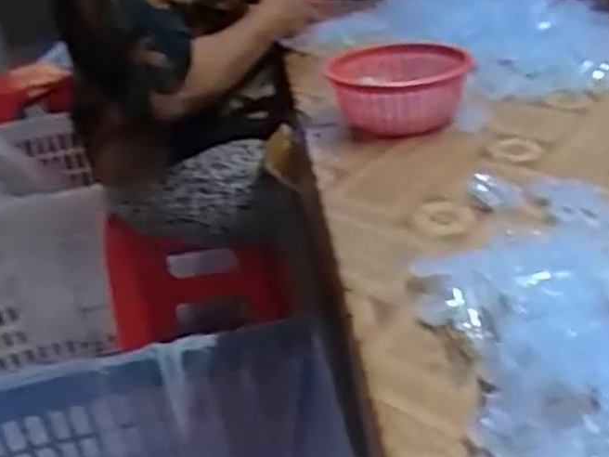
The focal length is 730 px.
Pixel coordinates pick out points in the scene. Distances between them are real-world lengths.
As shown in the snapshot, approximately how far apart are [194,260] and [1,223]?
1.416 feet

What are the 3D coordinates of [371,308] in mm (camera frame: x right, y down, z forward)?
(55, 65, 591)

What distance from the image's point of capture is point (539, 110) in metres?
0.881

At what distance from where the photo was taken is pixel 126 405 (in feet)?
3.670

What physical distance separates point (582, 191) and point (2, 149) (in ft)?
5.984

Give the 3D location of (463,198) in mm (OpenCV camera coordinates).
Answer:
(159, -30, 711)

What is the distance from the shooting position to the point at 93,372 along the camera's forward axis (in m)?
1.107

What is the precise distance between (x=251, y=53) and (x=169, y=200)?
284 millimetres

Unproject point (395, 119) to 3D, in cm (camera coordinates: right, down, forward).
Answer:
(11.3, -13.6, 89.4)

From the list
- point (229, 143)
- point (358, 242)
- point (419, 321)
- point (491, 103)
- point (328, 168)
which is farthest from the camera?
point (229, 143)

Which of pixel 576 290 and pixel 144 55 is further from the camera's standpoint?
pixel 144 55

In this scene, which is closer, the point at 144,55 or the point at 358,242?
the point at 358,242

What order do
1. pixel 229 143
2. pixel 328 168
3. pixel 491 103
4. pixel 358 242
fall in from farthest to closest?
pixel 229 143 > pixel 491 103 > pixel 328 168 > pixel 358 242

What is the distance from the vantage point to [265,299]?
1.771 m

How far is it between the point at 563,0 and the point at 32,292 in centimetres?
137.4

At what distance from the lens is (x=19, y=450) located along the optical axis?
1133mm

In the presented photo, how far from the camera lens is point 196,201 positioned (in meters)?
1.232

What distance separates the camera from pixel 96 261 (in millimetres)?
1744

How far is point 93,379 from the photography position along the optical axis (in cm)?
111.0

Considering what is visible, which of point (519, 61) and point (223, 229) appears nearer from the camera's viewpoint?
point (519, 61)

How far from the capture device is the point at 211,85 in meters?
1.149

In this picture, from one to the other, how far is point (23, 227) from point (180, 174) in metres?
0.665

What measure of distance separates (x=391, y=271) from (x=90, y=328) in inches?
54.68
